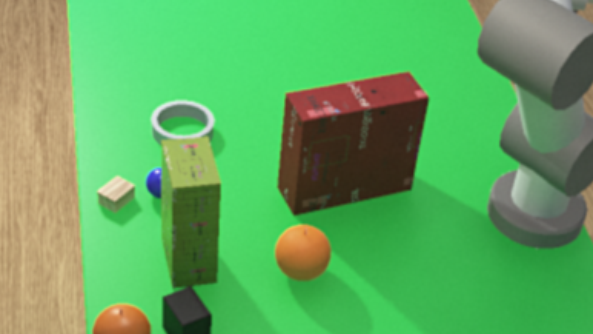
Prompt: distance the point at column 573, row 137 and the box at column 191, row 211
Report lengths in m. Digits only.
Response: 0.50

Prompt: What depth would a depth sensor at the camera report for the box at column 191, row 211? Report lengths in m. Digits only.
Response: 1.36

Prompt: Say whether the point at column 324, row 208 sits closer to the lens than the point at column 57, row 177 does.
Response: yes

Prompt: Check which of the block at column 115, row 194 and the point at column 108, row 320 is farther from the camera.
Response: block at column 115, row 194

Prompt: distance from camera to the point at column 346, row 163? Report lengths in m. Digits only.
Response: 1.53

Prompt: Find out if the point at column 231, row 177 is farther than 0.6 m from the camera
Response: yes

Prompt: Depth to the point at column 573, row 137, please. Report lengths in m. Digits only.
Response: 1.44

